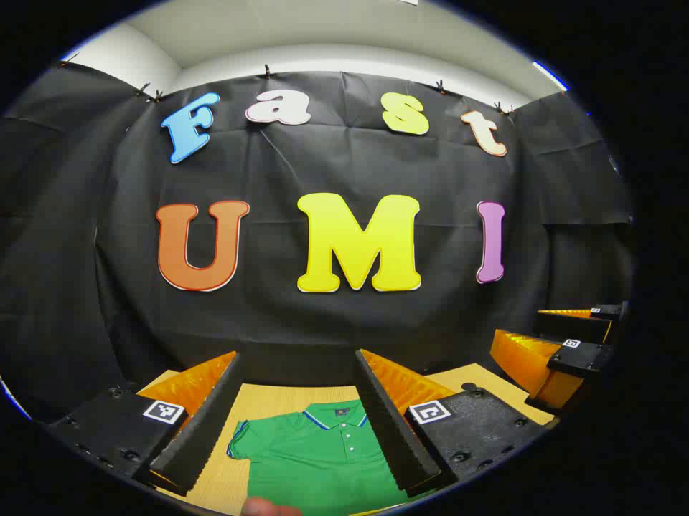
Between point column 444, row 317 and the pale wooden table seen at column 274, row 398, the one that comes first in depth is the pale wooden table seen at column 274, row 398.
